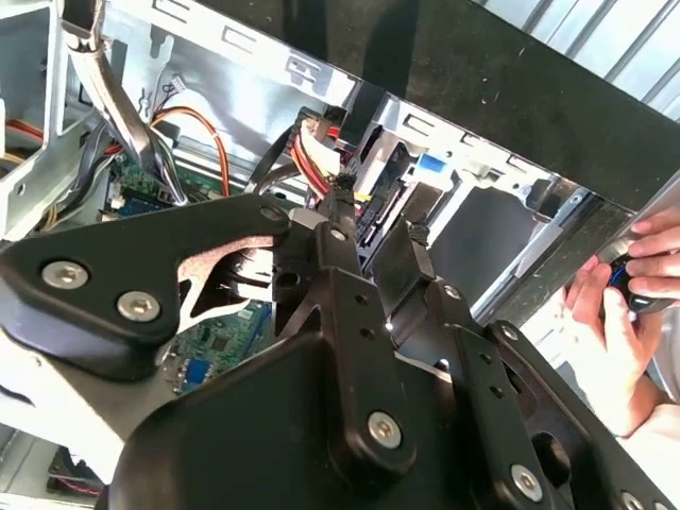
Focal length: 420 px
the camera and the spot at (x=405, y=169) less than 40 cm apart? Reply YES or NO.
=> YES
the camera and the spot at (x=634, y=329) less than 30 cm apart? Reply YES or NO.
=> NO
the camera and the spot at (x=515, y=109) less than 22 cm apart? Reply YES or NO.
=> YES
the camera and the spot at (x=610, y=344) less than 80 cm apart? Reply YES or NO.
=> YES
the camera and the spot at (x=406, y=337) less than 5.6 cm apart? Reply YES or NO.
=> NO
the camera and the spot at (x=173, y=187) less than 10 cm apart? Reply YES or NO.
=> NO
